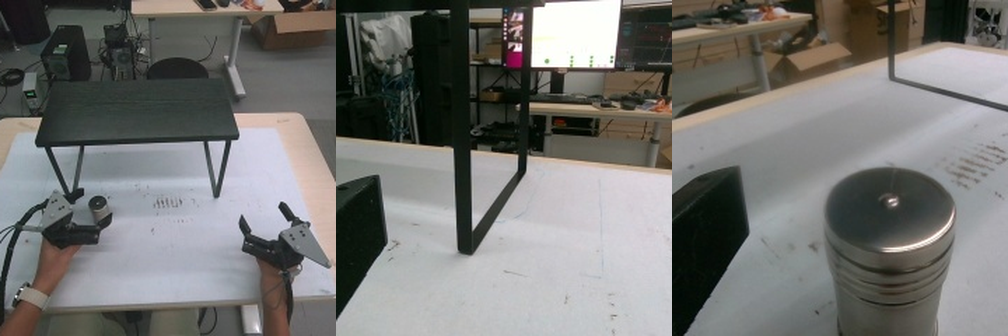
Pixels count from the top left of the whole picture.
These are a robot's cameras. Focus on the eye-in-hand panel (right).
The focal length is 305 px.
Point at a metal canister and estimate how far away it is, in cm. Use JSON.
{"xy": [888, 252], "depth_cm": 8.0}
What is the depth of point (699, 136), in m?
0.314
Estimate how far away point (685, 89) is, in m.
1.496
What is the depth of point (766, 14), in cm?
127.9
